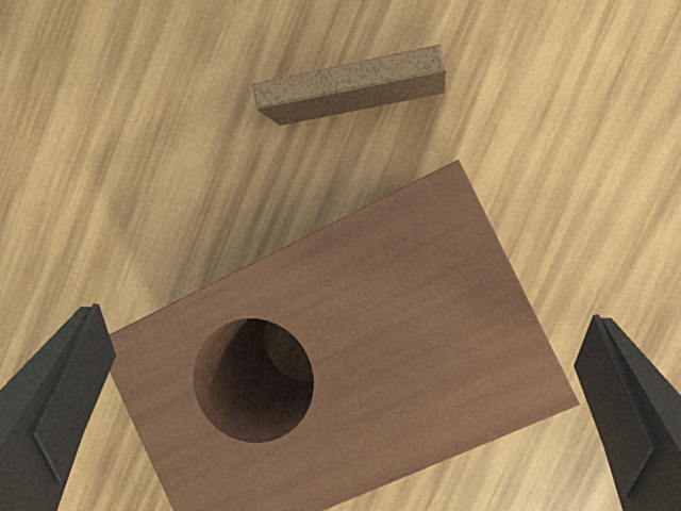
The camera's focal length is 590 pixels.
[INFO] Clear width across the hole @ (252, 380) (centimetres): 3.6 centimetres
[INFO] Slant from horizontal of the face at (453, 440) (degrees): 0 degrees
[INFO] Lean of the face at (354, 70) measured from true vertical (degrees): 90 degrees
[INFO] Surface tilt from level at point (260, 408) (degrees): 90 degrees
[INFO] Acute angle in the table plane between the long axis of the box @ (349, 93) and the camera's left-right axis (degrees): 9 degrees
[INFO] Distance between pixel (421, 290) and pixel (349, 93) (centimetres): 8.1 centimetres
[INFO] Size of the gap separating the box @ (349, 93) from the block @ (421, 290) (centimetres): 3.4 centimetres
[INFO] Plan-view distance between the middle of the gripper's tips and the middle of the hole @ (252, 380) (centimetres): 3.7 centimetres
